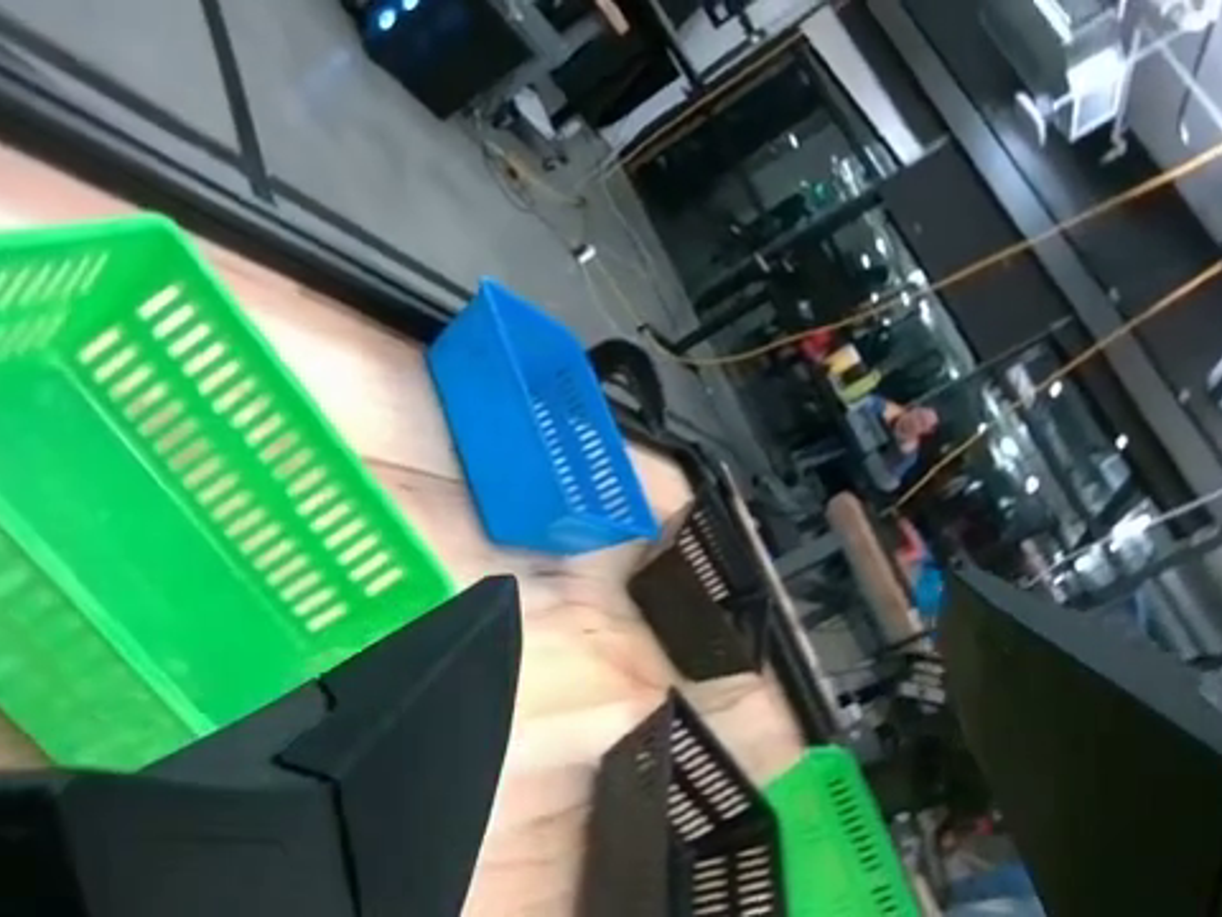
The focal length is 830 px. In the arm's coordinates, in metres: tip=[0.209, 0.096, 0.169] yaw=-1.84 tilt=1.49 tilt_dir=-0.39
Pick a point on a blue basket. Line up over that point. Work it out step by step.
Blue basket: pixel (553, 482)
Where the gripper would land: left of the image
Offset right in the image ≈ 0.085 m
Offset up in the image ≈ 0.279 m
Image right, in the arm's axes = (cos(yaw), sin(yaw)) = (cos(-1.84), sin(-1.84)) = (-0.266, -0.964)
Image up, in the arm's axes = (-sin(yaw), cos(yaw)) = (0.964, -0.266)
Move = offset right * image right + offset up * image up = 0.085 * (-0.266, -0.964) + 0.279 * (0.964, -0.266) = (0.246, -0.156) m
Target = tip + move = (0.209, 0.096) + (0.246, -0.156) = (0.455, -0.060) m
Distance to move = sqrt(0.246^2 + (-0.156)^2) = 0.291 m
Lined up to begin with (within 0.02 m)? 0.291 >= 0.02, so no
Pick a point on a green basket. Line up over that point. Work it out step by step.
Green basket: pixel (113, 513)
Where the gripper would land: left of the image
Offset right in the image ≈ -0.039 m, ignoring height (the point only appears right of the landing spot because of the viewpoint)
Offset up in the image ≈ 0.125 m
Image right, in the arm's axes = (cos(yaw), sin(yaw)) = (cos(-1.84), sin(-1.84)) = (-0.266, -0.964)
Image up, in the arm's axes = (-sin(yaw), cos(yaw)) = (0.964, -0.266)
Move = offset right * image right + offset up * image up = -0.039 * (-0.266, -0.964) + 0.125 * (0.964, -0.266) = (0.131, 0.004) m
Target = tip + move = (0.209, 0.096) + (0.131, 0.004) = (0.340, 0.100) m
Distance to move = sqrt(0.131^2 + 0.004^2) = 0.131 m
Lined up to begin with (within 0.02 m)? 0.131 >= 0.02, so no
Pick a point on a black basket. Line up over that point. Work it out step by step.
Black basket: pixel (724, 869)
Where the gripper would land: left of the image
Offset right in the image ≈ 0.296 m
Offset up in the image ≈ 0.198 m
Image right, in the arm's axes = (cos(yaw), sin(yaw)) = (cos(-1.84), sin(-1.84)) = (-0.266, -0.964)
Image up, in the arm's axes = (-sin(yaw), cos(yaw)) = (0.964, -0.266)
Move = offset right * image right + offset up * image up = 0.296 * (-0.266, -0.964) + 0.198 * (0.964, -0.266) = (0.112, -0.338) m
Target = tip + move = (0.209, 0.096) + (0.112, -0.338) = (0.321, -0.242) m
Distance to move = sqrt(0.112^2 + (-0.338)^2) = 0.356 m
Lined up to begin with (within 0.02 m)? 0.356 >= 0.02, so no
